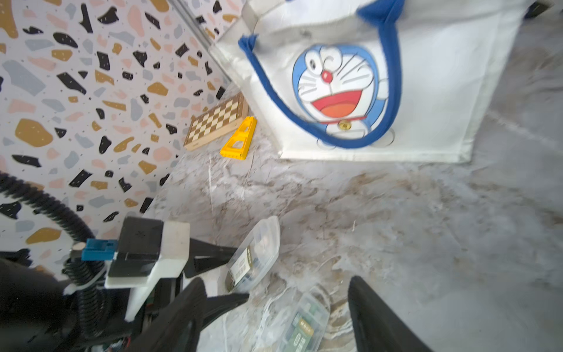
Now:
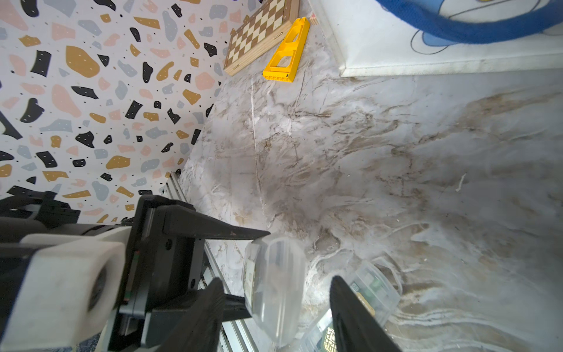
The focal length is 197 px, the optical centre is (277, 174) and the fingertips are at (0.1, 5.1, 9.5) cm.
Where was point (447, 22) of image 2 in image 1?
[329, 137]
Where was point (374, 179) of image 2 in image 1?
[306, 229]
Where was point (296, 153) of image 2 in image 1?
[249, 214]
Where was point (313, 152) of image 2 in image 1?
[262, 212]
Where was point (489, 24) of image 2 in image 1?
[347, 140]
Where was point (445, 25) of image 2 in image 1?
[329, 138]
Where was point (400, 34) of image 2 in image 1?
[311, 138]
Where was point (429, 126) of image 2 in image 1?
[334, 191]
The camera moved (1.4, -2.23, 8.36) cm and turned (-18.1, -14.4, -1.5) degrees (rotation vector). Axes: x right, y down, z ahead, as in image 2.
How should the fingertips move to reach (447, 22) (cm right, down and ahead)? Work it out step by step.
Same point in image 1: (329, 137)
Lens distortion: small
With the camera's turn undone = (329, 137) rotated by (18.1, 14.4, 1.5) degrees = (401, 59)
Parallax in x = 401 − 447 = -46 px
Pixels from centre = 401 − 277 = 124 px
Depth = (focal length × move right − pixels from centre × move ahead) ÷ parallax = (197 × 1.4 − 124 × 8.36) ÷ (-46) = (275.8 − 1036.64) ÷ (-46) = -760.84 ÷ (-46) = 16.5 cm
Right of the camera ≈ 14.2 cm
Down from the camera ≈ -11.9 cm
From the fingertips = (right, down, depth) − fingertips = (14.2, -11.9, 16.5) − (0.1, 5.1, 9.5) = (14.1, -17.0, 7.0) cm
If I closed now, would that point be between the fingertips? no
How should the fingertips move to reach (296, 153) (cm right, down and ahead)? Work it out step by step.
Same point in image 1: (249, 214)
Lens distortion: small
With the camera's turn undone = (249, 214) rotated by (18.1, 14.4, 1.5) degrees = (299, 151)
Parallax in x = 299 − 296 = 3 px, too small to triangulate
Depth by eye ≈ 33.8 cm
Right of the camera ≈ 3.4 cm
Down from the camera ≈ -3.3 cm
From the fingertips = (right, down, depth) − fingertips = (3.4, -3.3, 33.8) − (0.1, 5.1, 9.5) = (3.3, -8.4, 24.3) cm
If I closed now, would that point be between the fingertips? no
